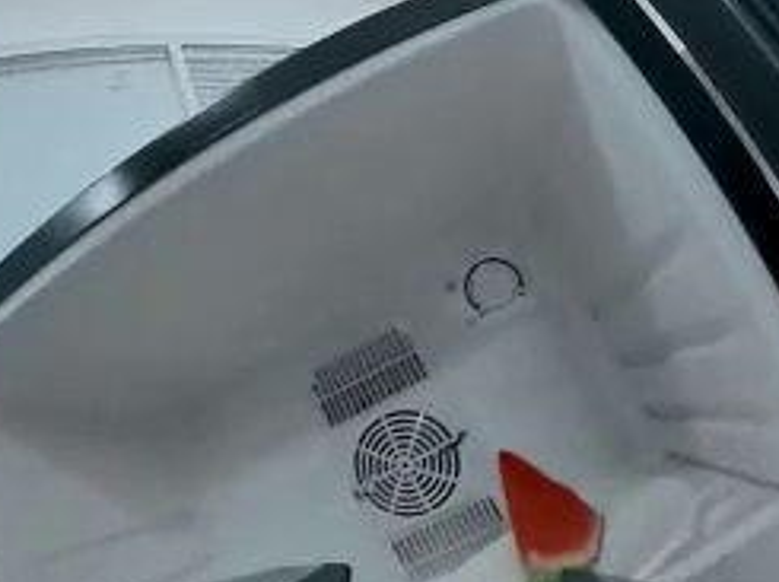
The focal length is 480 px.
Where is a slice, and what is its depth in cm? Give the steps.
Location: (545, 519)
Edge pixels: (506, 524), (586, 501)
Size in the image = √((586 - 506)² + (524 - 501)²) = 83 px
Physical size ≈ 4.0 cm
Depth = focal length · physical size / size in the image = 480 · 4.0 / 83 = 23.1 cm
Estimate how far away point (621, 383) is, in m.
0.34
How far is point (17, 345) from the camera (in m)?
0.19
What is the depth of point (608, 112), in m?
0.18
